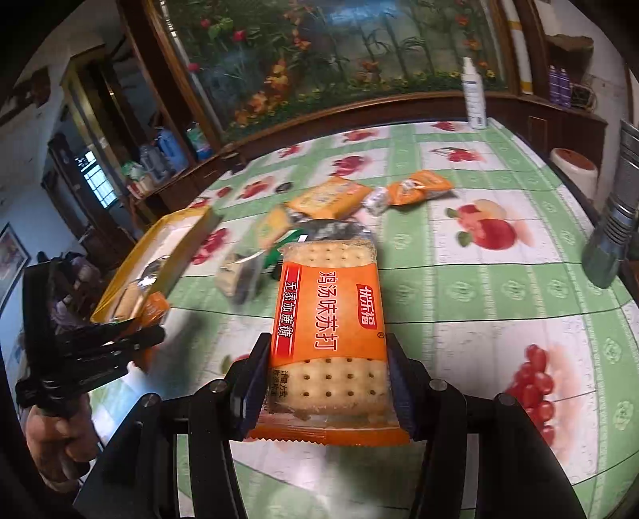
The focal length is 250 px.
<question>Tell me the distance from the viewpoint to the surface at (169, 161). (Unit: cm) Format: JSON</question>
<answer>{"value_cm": 140.0}</answer>
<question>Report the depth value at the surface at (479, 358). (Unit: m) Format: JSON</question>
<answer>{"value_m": 0.139}</answer>
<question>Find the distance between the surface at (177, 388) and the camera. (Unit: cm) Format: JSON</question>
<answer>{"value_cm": 20.1}</answer>
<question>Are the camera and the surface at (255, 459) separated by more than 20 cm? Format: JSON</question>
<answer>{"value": false}</answer>
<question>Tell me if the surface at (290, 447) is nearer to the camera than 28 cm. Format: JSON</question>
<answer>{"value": true}</answer>
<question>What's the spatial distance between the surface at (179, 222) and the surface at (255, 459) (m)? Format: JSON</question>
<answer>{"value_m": 0.503}</answer>
